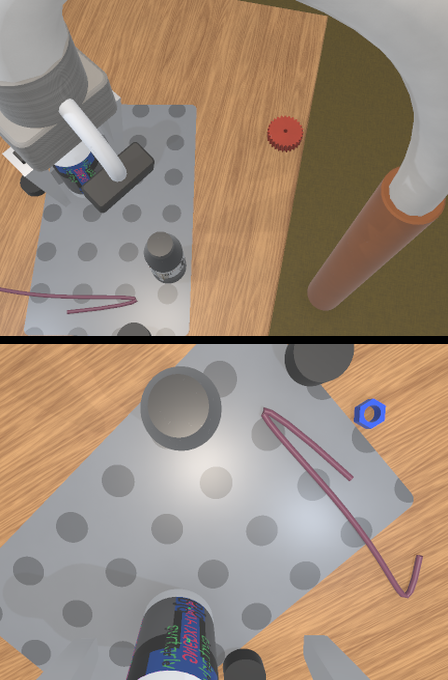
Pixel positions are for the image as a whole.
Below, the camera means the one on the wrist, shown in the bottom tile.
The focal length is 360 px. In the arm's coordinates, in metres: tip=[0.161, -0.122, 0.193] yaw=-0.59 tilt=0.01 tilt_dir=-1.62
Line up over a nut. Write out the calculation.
Nut: pixel (377, 416)
Where the gripper would land: (197, 512)
Error right in the image: about 0.140 m
Error up in the image: about 0.077 m
Image right, in the arm's axes = (cos(yaw), sin(yaw)) = (cos(-0.59), sin(-0.59)) = (0.831, -0.556)
Image up, in the arm's axes = (-sin(yaw), cos(yaw)) = (0.556, 0.831)
Move = error right * image right + error up * image up = 0.140 * (0.831, -0.556) + 0.077 * (0.556, 0.831) = (0.159, -0.014) m
Goal = tip + move = (0.161, -0.122) + (0.159, -0.014) = (0.320, -0.136) m
Length of the move = sqrt(0.159^2 + (-0.014)^2) = 0.160 m
Lined up already (within 0.02 m)? 0.160 >= 0.02, so no
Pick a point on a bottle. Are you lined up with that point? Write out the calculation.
Bottle: pixel (180, 408)
Where the gripper would land: (197, 512)
Error right in the image: about -0.007 m
Error up in the image: about 0.079 m
Image right, in the arm's axes = (cos(yaw), sin(yaw)) = (cos(-0.59), sin(-0.59)) = (0.831, -0.556)
Image up, in the arm's axes = (-sin(yaw), cos(yaw)) = (0.556, 0.831)
Move = error right * image right + error up * image up = -0.007 * (0.831, -0.556) + 0.079 * (0.556, 0.831) = (0.038, 0.070) m
Goal = tip + move = (0.161, -0.122) + (0.038, 0.070) = (0.199, -0.052) m
Length of the move = sqrt(0.038^2 + 0.070^2) = 0.080 m
Lined up (within 0.02 m)? 0.080 >= 0.02, so no
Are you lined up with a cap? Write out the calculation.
Cap: pixel (244, 666)
Where the gripper would land: (197, 512)
Error right in the image: about 0.039 m
Error up in the image: about -0.134 m
Image right, in the arm's axes = (cos(yaw), sin(yaw)) = (cos(-0.59), sin(-0.59)) = (0.831, -0.556)
Image up, in the arm's axes = (-sin(yaw), cos(yaw)) = (0.556, 0.831)
Move = error right * image right + error up * image up = 0.039 * (0.831, -0.556) + (-0.134) * (0.556, 0.831) = (-0.042, -0.133) m
Goal = tip + move = (0.161, -0.122) + (-0.042, -0.133) = (0.119, -0.255) m
Length of the move = sqrt((-0.042)^2 + (-0.133)^2) = 0.139 m
Lined up (within 0.02 m)? 0.139 >= 0.02, so no
